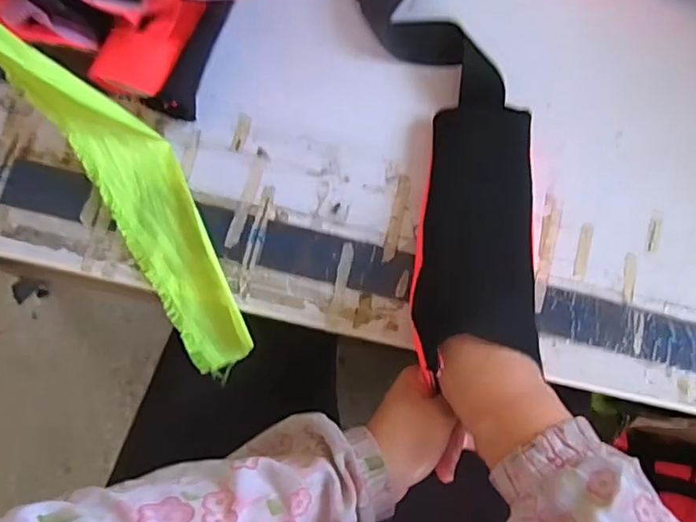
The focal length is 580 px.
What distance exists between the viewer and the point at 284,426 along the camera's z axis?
401 mm

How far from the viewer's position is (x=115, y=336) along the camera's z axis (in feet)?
3.884

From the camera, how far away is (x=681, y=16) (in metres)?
0.481

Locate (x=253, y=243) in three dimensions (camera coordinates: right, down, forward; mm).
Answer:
(-70, -14, 459)

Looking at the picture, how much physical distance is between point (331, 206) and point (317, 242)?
0.105 ft

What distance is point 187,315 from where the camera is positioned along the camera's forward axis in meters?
0.447

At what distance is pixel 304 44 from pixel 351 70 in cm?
4.3

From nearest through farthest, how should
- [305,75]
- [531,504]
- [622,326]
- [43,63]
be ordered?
[531,504] < [43,63] < [622,326] < [305,75]

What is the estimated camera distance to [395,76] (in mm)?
480

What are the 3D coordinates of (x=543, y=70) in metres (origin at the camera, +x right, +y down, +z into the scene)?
(0.168, -0.163, 0.478)

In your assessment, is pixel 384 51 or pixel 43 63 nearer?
pixel 43 63

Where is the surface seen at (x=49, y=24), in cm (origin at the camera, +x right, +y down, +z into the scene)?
(-20.7, -16.7, 44.0)

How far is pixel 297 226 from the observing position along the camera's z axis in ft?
1.513

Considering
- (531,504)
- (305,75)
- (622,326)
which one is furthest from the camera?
(305,75)

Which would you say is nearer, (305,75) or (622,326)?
(622,326)

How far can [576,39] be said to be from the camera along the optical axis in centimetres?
48.4

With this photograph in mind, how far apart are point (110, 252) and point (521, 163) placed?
12.67 inches

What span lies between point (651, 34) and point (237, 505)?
0.492m

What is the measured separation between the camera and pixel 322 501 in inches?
13.86

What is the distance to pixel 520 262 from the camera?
0.426 m

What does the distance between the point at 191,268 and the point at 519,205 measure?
0.254m

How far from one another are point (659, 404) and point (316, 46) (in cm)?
39.6

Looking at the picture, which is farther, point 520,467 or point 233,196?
point 233,196
